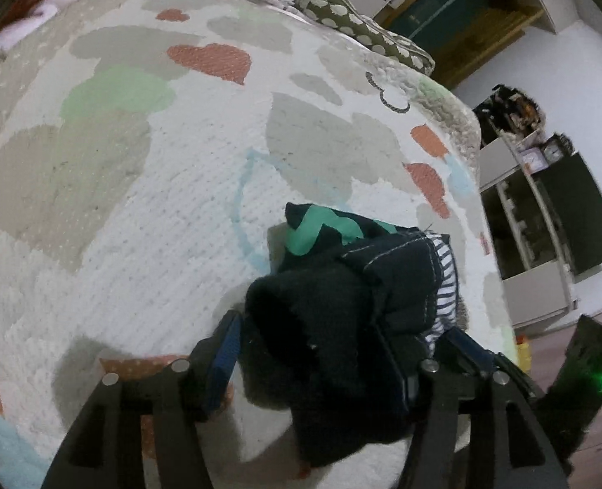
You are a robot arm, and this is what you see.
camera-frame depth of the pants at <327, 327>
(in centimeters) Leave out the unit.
9.9
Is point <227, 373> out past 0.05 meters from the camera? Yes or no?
Yes.
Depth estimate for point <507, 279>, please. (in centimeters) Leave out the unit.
108.4
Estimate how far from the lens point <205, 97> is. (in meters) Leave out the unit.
0.164
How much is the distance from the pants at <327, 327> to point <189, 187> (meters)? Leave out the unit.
0.105
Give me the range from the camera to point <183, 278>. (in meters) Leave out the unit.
0.113
